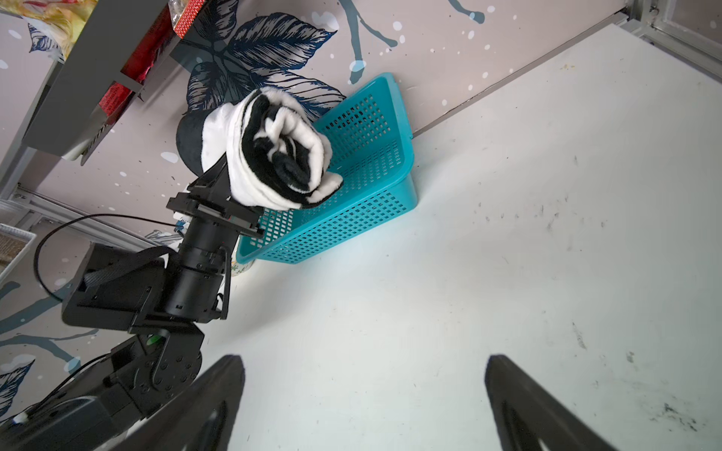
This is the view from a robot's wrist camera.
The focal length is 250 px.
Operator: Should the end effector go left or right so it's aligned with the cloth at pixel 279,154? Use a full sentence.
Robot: In the photo, the cloth at pixel 279,154 is found to the left of the gripper.
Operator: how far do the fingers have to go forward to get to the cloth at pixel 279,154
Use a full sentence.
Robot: The axial distance from the jaws to the cloth at pixel 279,154 is 201 millimeters.
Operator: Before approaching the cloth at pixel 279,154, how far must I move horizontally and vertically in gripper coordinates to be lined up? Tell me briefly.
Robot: Shift 87 millimeters to the left and 31 millimeters up.
